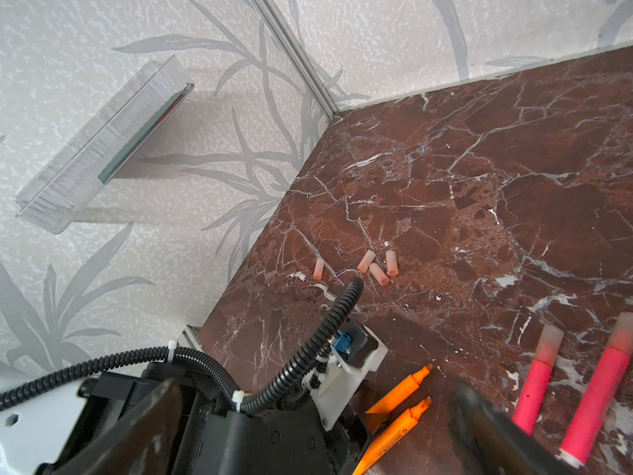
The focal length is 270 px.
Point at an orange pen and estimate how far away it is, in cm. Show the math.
Pixel: (406, 388)
Edges: (376, 413), (433, 365)
Span in pixels = sqrt((433 - 376)^2 + (413 - 365)^2) = 75 px
True span ≈ 8.7 cm
Depth = focal length * true span / span in pixels = 270 * 8.7 / 75 = 31.3 cm
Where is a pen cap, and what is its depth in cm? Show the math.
Pixel: (551, 337)
Edges: (543, 362), (554, 326)
Span in pixels = sqrt((554 - 543)^2 + (362 - 326)^2) = 38 px
True span ≈ 3.6 cm
Depth = focal length * true span / span in pixels = 270 * 3.6 / 38 = 25.6 cm
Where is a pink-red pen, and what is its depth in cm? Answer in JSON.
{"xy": [535, 384], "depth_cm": 25.1}
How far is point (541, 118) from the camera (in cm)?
39.8
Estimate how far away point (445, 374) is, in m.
0.308
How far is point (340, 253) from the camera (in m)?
0.506
